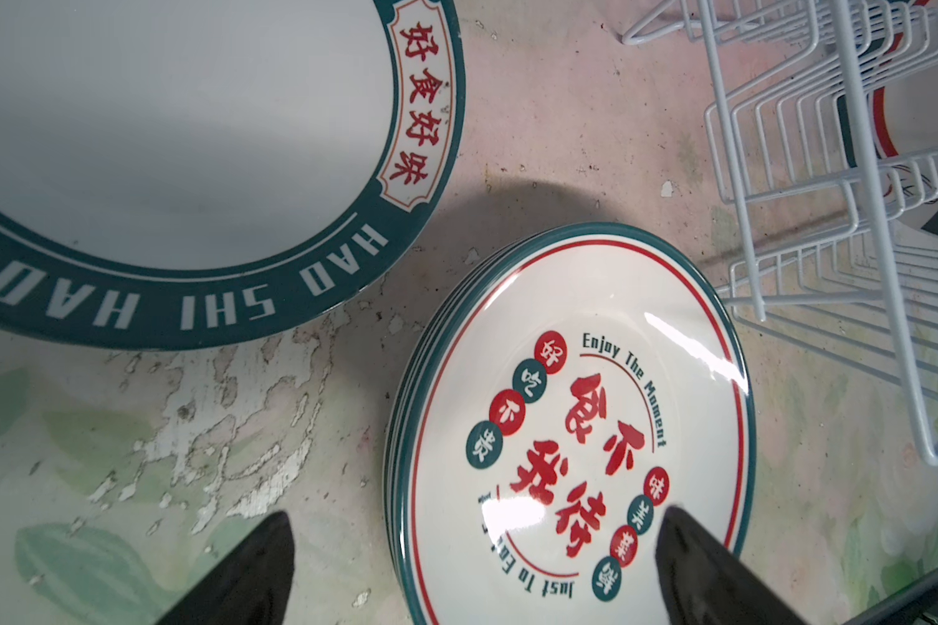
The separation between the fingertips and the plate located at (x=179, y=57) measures 6 in.
